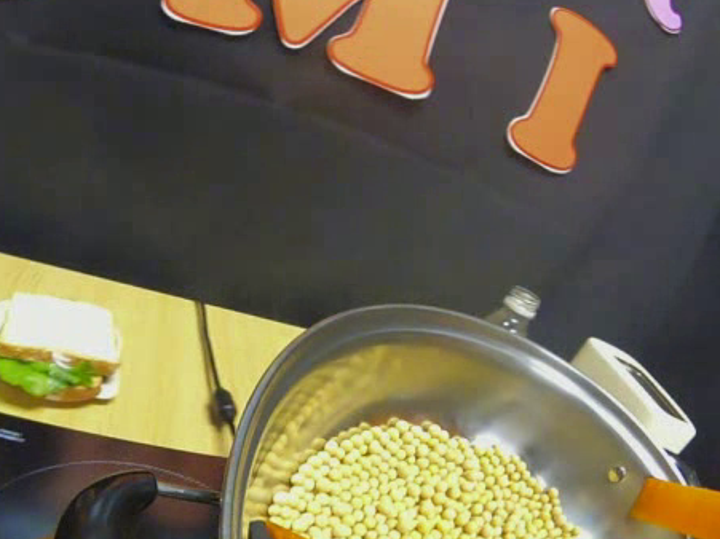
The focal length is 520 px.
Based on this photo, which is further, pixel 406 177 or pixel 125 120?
pixel 406 177

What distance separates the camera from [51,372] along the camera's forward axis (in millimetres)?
347

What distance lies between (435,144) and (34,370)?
0.623 metres

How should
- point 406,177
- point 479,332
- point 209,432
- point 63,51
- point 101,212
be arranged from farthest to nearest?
point 406,177 → point 101,212 → point 63,51 → point 209,432 → point 479,332

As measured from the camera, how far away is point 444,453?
0.790 ft

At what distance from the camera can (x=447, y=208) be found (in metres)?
0.787

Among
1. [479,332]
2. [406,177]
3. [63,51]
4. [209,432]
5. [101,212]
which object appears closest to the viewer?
[479,332]

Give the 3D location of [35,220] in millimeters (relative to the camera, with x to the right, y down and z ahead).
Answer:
(-439, -85, 598)

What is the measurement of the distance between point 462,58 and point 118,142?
1.664 ft

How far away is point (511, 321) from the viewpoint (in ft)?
1.461

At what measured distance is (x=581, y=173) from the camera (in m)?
0.841

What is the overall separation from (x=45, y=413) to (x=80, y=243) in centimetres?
37.4

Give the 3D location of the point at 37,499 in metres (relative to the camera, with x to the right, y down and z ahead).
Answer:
(-0.170, 0.151, 0.216)

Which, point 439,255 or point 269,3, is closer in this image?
point 269,3

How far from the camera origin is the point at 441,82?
0.694 m

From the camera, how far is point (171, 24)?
1.800ft

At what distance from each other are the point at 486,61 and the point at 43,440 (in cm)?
76.4

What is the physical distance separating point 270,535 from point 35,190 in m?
0.653

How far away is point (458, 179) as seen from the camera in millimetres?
772

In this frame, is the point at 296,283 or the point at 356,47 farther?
the point at 296,283

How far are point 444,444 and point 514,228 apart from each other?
659 millimetres

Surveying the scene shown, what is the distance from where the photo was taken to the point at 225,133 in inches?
24.94

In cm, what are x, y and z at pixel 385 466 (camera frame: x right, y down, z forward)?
(1.7, 9.8, 21.6)
